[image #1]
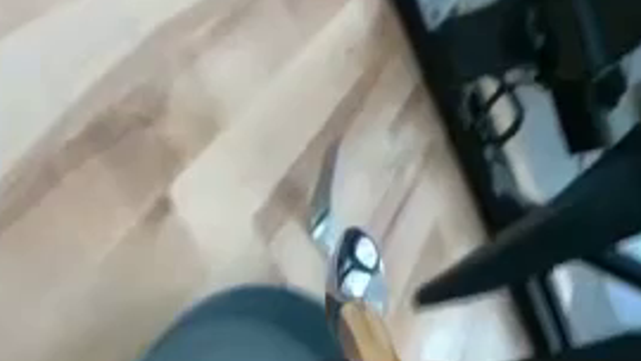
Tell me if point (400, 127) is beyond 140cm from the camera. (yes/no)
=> No.
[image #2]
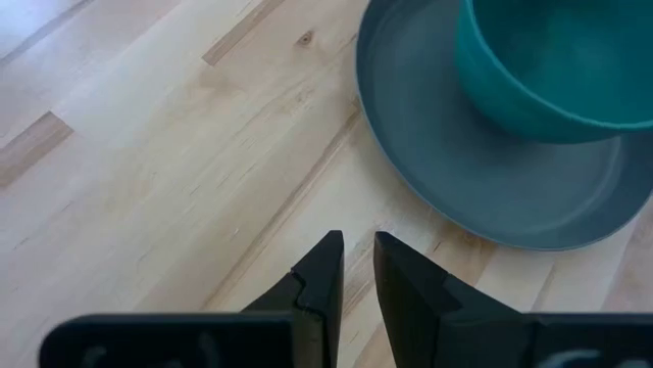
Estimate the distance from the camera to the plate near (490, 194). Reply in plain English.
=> Depth: 25.5cm.
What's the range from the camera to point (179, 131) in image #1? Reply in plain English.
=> It's roughly 36.5cm from the lens.
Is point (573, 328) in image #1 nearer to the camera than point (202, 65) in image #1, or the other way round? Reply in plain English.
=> Looks like point (202, 65) in image #1.
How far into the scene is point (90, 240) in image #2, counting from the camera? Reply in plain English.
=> About 20.7cm from the camera.
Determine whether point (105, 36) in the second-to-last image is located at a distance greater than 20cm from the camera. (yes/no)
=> Yes.
